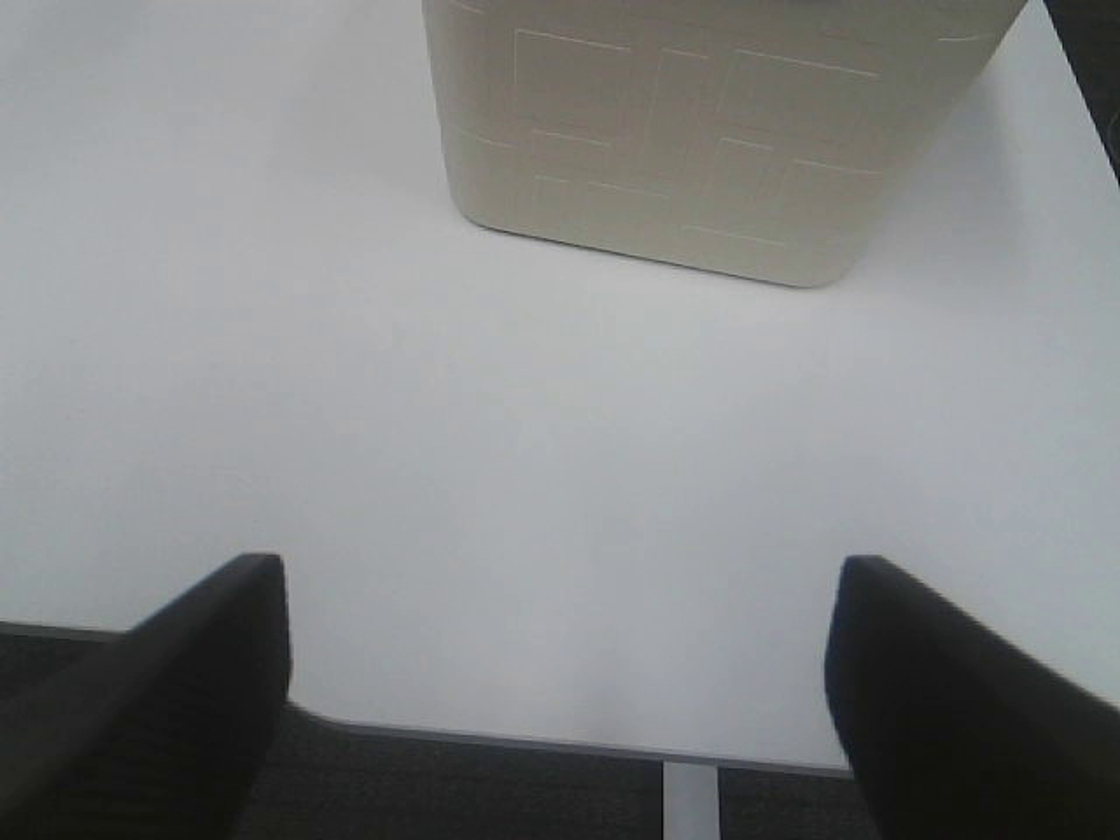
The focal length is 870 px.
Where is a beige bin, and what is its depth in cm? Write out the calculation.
Pixel: (716, 140)
Endpoints: (441, 144), (928, 144)
Size in the image = 928 − 441 = 487 px
Physical size ≈ 18.0 cm
Depth = focal length × physical size ÷ size in the image = 870 × 18.0 ÷ 487 = 32.2 cm
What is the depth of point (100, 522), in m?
0.299
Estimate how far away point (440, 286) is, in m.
0.375
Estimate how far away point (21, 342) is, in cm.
34.1
